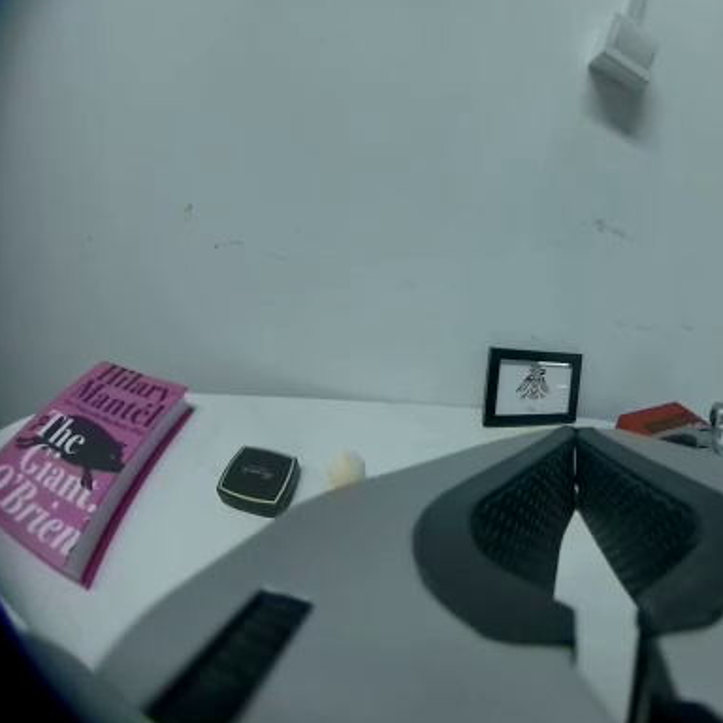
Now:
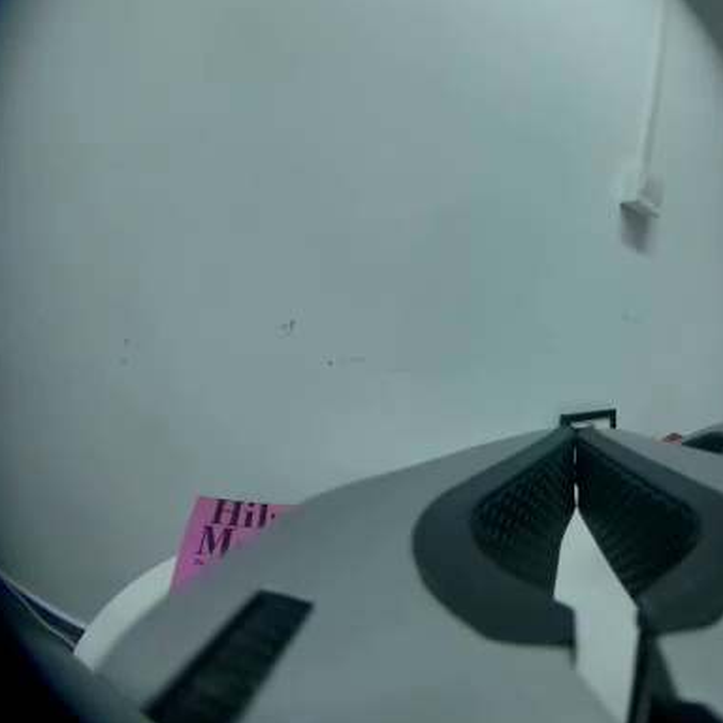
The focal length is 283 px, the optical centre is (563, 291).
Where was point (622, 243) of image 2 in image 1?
[593, 120]
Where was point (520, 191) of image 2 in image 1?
[426, 46]
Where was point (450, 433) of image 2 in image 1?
[334, 345]
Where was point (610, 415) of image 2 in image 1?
[573, 361]
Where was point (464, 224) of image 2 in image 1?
[349, 88]
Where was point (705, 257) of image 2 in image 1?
out of view
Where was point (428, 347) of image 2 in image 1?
[302, 232]
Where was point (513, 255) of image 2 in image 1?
[410, 121]
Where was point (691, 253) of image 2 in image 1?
[717, 158]
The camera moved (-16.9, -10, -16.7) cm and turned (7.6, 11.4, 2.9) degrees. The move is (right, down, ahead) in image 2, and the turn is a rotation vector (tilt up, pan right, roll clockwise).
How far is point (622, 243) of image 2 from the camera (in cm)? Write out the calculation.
Match in image 1: (593, 120)
Lens distortion: too large to triangulate
Depth by eye ≈ 57.5 cm
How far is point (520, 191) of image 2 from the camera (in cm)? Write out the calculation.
Match in image 1: (426, 46)
Lens distortion: too large to triangulate
Depth by eye ≈ 43.1 cm
